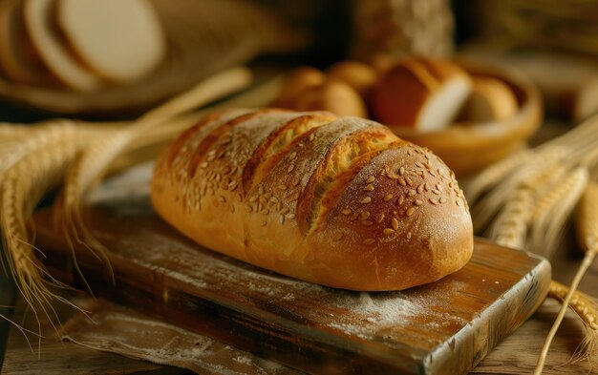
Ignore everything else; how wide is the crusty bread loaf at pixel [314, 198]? Around 10.7 cm across.
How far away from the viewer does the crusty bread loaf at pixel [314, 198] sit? It's roughly 68.1 cm from the lens.
